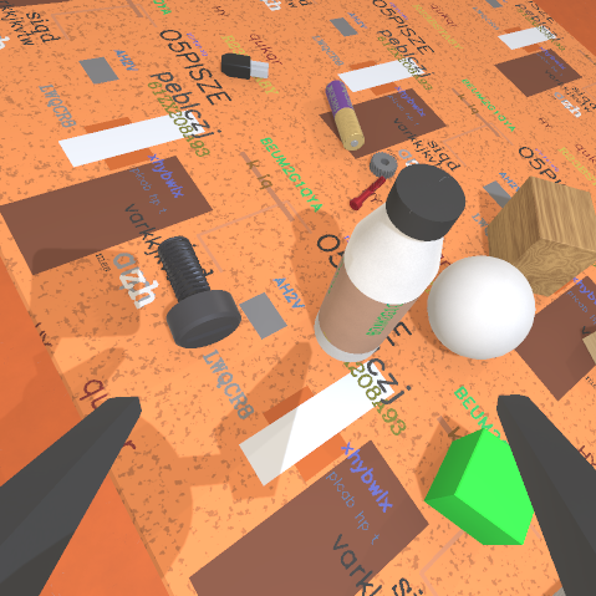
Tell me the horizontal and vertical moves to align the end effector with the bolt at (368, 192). The lateral and vertical move bringing the gripper in line with the bolt at (368, 192) is 20 mm to the right and 4 mm up.
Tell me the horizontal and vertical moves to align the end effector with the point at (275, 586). The lateral and vertical move bringing the gripper in line with the point at (275, 586) is 29 mm to the left and 146 mm down.
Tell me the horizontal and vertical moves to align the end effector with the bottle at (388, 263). The lateral and vertical move bringing the gripper in line with the bottle at (388, 263) is 24 mm to the right and 5 mm up.
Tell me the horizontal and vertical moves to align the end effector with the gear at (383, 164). The lateral and vertical move bringing the gripper in line with the gear at (383, 164) is 33 mm to the right and 21 mm up.
